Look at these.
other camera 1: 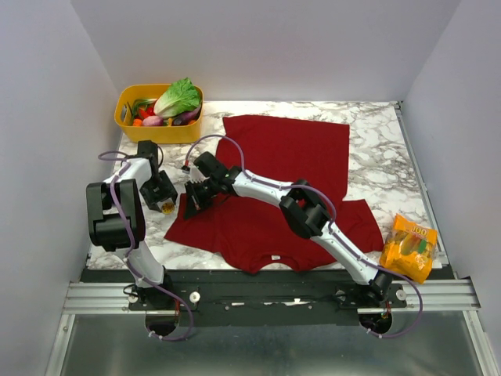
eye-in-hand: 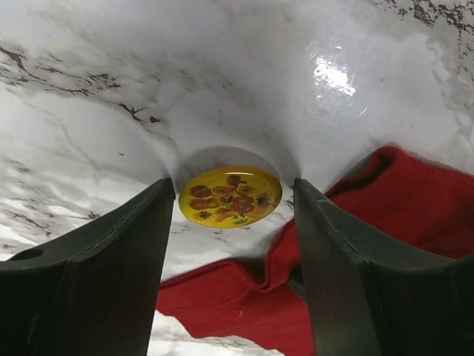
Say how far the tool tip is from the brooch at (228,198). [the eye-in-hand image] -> 0.6 cm
